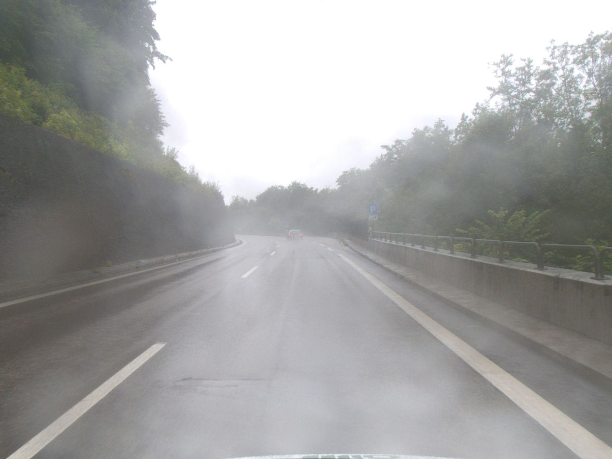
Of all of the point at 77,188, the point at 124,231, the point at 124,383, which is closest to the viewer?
the point at 124,383

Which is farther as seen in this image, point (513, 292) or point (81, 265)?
point (81, 265)

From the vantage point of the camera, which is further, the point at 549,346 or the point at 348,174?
the point at 348,174

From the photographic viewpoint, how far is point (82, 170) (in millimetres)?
23805

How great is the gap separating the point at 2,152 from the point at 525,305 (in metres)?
14.8

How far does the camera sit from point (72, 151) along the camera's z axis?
23.7 metres

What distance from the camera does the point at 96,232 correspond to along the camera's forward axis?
75.9 ft

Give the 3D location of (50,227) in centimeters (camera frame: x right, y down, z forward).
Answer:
(-777, -7, 1897)

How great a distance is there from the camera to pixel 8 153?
17787 mm

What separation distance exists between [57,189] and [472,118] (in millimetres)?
18303

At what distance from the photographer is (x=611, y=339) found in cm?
742

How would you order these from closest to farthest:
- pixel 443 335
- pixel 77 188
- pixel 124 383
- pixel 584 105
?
pixel 124 383 < pixel 443 335 < pixel 77 188 < pixel 584 105

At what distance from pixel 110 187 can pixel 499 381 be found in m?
23.6

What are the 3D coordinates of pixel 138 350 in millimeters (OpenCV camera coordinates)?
(-2122, 1466, 7874)

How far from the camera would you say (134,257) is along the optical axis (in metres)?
27.0

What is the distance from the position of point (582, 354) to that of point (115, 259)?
68.1ft

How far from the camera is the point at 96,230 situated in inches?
922

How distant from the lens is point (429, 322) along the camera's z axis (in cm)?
1028

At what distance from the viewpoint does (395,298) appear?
38326 millimetres

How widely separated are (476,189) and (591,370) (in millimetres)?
25027

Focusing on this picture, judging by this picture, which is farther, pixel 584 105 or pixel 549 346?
pixel 584 105

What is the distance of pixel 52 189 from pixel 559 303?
16.7 m

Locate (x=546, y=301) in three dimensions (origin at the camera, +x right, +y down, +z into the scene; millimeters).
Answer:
(3685, 1044, 9377)
